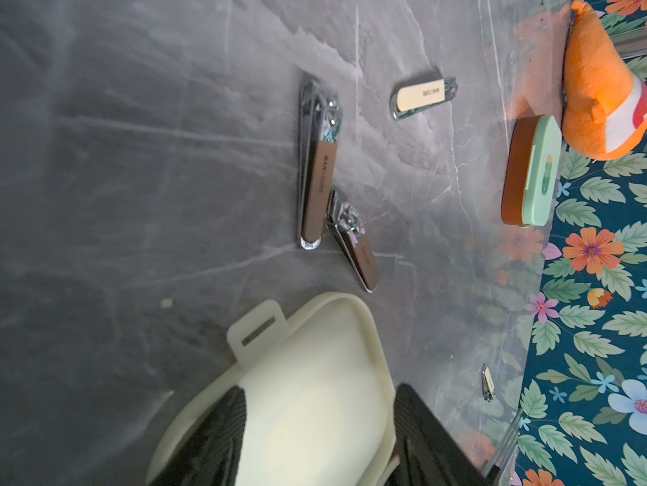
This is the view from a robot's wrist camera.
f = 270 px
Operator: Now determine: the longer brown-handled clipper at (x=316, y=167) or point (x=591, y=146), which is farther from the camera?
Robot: point (x=591, y=146)
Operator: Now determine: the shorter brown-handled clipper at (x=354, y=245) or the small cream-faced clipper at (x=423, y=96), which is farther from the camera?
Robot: the small cream-faced clipper
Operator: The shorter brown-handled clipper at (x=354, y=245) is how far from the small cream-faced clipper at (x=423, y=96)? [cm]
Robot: 9.2 cm
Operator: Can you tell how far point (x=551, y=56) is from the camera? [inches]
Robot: 14.2 in
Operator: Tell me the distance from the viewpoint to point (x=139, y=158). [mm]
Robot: 72 mm
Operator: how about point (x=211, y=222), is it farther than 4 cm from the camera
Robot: yes
